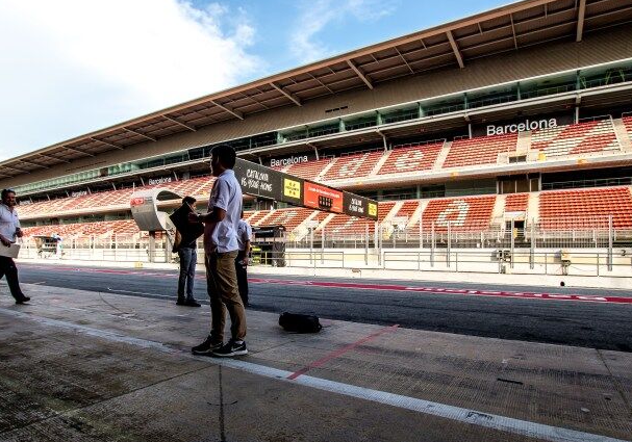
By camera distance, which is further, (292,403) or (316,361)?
(316,361)

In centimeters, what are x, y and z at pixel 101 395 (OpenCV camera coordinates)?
(-129, 106, 215)

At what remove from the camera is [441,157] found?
2602cm

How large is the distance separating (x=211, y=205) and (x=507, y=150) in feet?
82.9

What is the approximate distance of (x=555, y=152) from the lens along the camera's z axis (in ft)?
73.4

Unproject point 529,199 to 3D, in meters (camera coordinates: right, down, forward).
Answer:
(12.87, -1.29, 22.29)

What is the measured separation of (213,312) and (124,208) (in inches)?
1668

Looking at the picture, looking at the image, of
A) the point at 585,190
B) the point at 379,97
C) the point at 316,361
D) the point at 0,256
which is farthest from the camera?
the point at 379,97

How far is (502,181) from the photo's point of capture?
981 inches

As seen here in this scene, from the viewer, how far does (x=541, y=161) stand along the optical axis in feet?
72.0

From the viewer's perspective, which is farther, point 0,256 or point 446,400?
point 0,256

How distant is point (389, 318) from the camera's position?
497 cm

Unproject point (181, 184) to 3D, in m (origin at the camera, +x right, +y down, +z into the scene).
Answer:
(-14.33, -3.84, 39.25)

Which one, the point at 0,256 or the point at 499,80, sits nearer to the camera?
the point at 0,256

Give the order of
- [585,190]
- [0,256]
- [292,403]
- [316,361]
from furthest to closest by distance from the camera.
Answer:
[585,190] > [0,256] > [316,361] > [292,403]

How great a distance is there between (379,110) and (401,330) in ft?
90.7

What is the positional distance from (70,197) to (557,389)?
61.3 meters

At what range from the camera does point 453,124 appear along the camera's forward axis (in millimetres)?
28048

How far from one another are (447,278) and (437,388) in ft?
35.7

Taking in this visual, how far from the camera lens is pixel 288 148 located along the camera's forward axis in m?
34.0

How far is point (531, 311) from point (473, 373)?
3.87 meters

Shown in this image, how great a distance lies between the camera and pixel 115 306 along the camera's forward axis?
5.44 m

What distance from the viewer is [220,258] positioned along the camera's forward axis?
298 centimetres
